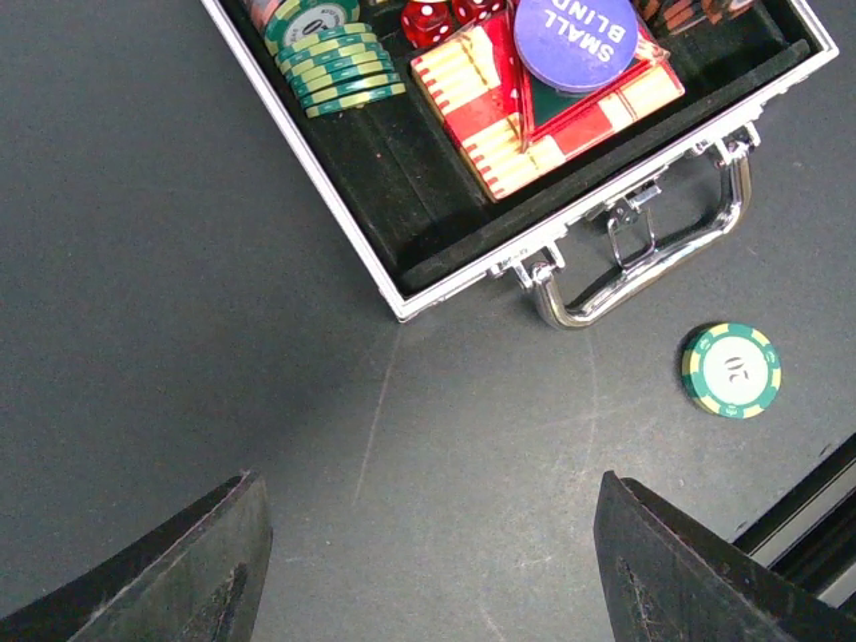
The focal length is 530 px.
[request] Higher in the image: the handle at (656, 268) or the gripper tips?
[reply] The handle at (656, 268).
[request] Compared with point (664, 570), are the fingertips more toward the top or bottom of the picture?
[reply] Top.
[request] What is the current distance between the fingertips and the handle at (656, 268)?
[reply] About 16.2 cm.
